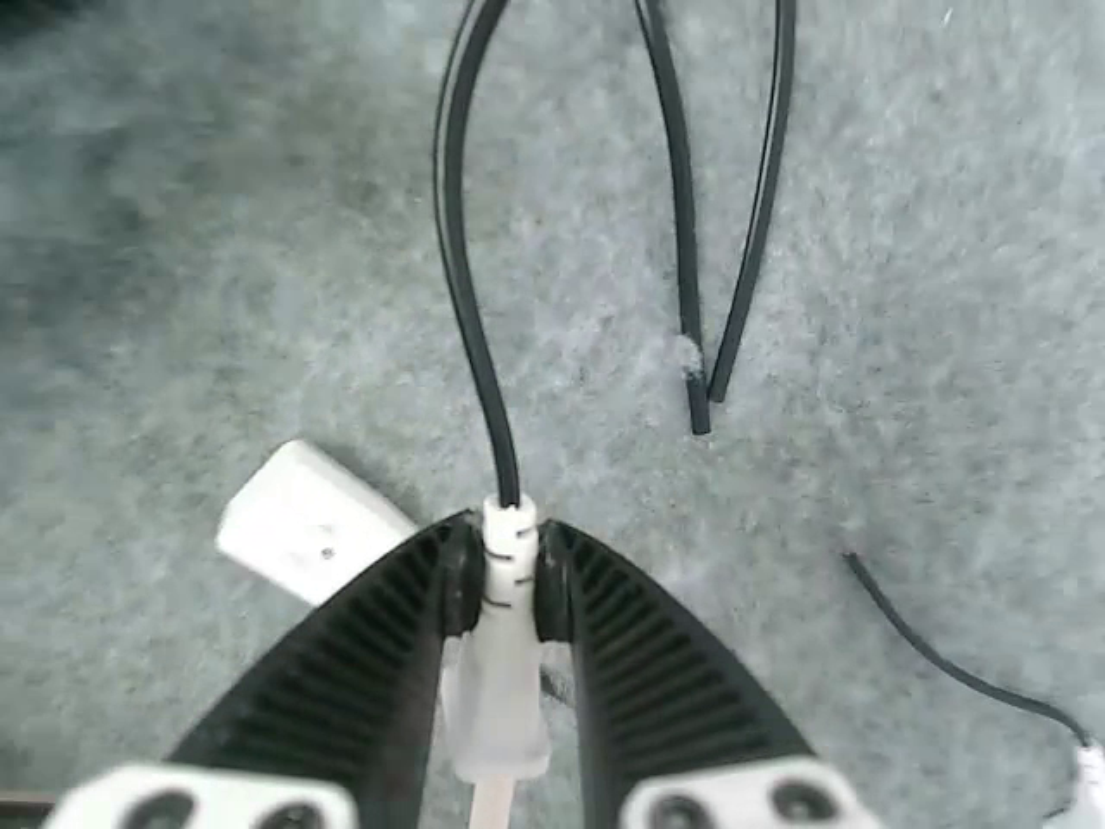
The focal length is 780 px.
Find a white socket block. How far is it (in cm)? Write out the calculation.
Position in the image: (306, 520)
Endpoints: (273, 582), (353, 474)
Span in the image = sqrt((353 - 273)^2 + (582 - 474)^2) = 134 px
Physical span ≈ 3.6 cm
Distance from the camera = focal length * physical span / span in the image = 780 * 3.6 / 134 = 21.0 cm
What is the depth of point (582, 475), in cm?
23.1
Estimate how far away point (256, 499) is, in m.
0.209
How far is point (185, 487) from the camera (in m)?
0.216
